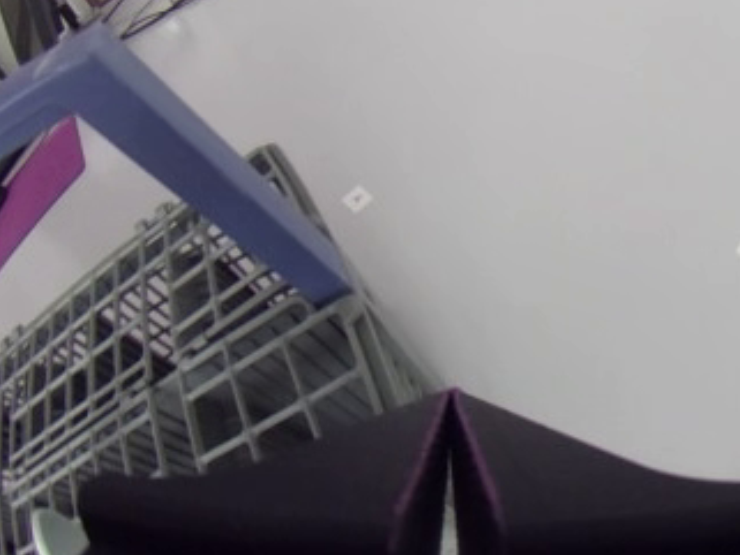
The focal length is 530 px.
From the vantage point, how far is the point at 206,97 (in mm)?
509

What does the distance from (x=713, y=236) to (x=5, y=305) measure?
64.7 centimetres

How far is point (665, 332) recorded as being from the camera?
207mm

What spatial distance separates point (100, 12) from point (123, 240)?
1112mm

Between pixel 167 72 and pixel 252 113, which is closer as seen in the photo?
pixel 252 113

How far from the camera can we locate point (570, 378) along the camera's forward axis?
21.6 centimetres

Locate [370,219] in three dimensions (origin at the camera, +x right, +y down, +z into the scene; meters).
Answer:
(0.000, -0.035, 0.315)

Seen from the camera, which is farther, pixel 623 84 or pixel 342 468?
pixel 623 84

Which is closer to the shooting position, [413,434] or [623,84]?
[413,434]

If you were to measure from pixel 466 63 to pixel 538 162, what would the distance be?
0.409 feet

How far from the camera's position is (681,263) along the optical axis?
22.0 cm

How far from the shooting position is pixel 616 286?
229mm

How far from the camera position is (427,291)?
272 millimetres

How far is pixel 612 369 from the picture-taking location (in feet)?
0.689

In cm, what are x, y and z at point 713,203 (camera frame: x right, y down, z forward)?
(17.5, -3.8, 22.6)

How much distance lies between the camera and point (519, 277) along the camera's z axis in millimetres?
254

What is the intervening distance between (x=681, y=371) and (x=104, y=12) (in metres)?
1.448

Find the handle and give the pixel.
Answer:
[86,109]
